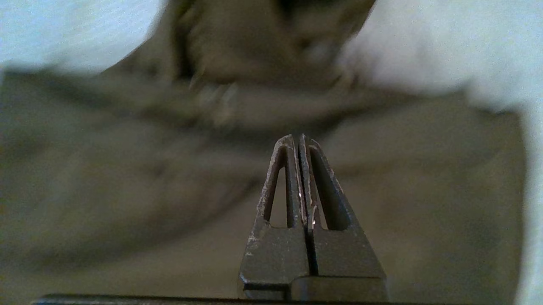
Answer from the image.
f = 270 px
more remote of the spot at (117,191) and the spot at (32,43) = The spot at (32,43).
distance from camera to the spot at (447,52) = 26.6 cm.
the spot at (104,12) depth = 29.6 cm.
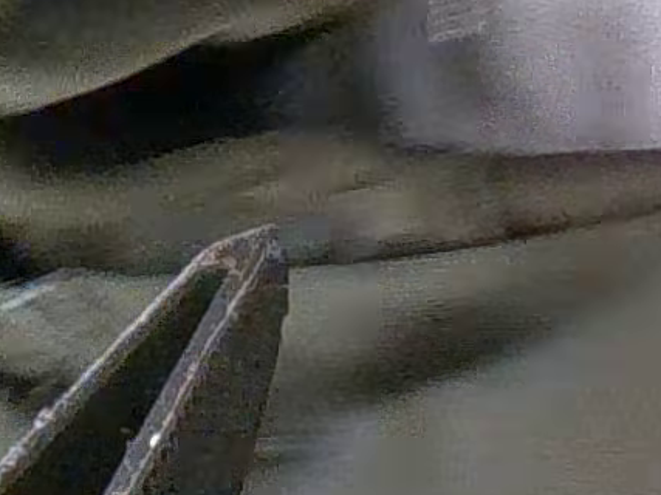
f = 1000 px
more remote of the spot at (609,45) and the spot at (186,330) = The spot at (609,45).
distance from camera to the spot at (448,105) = 23.7 cm.
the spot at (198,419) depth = 10.3 cm.
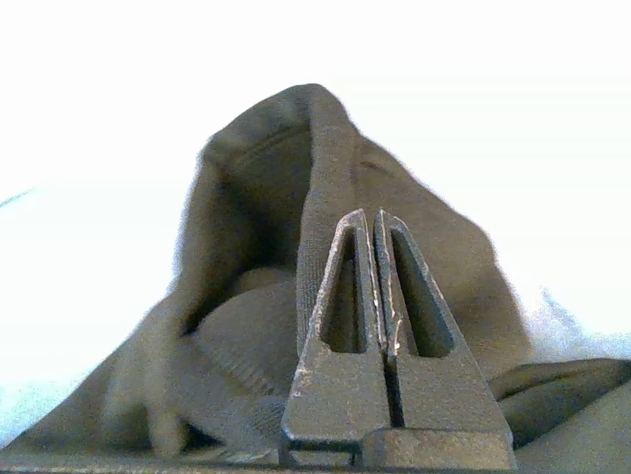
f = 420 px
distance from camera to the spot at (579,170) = 28.8 cm.
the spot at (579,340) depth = 26.3 cm.
